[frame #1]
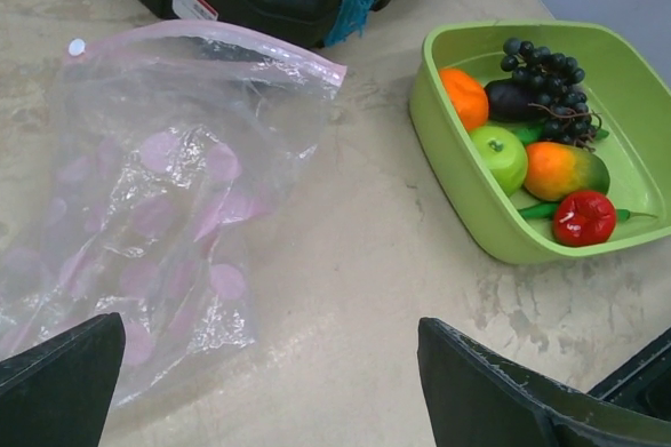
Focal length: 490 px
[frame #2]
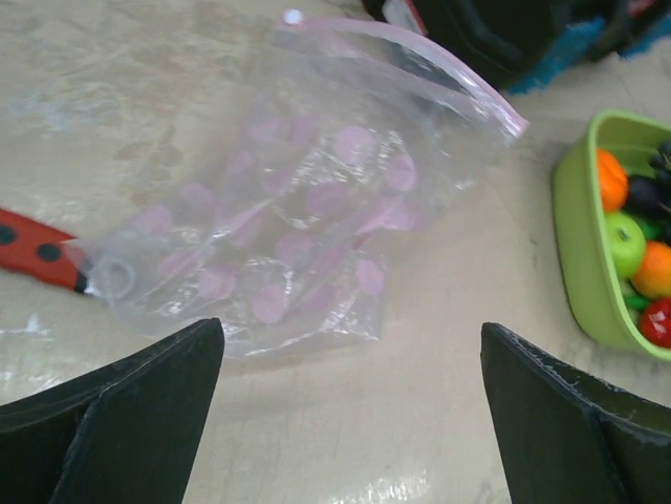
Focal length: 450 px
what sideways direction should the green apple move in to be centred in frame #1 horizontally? left
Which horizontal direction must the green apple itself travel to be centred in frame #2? left
